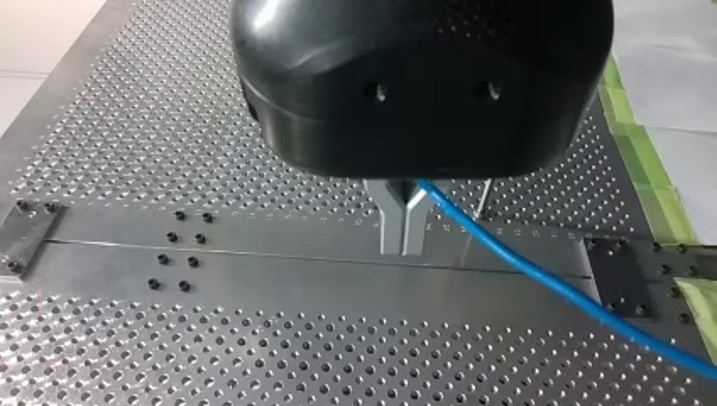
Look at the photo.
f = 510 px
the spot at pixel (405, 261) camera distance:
54.5cm
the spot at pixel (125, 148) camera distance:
63.9cm
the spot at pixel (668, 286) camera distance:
53.6cm
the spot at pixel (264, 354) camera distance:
46.9cm
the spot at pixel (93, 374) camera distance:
45.4cm
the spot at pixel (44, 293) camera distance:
50.0cm
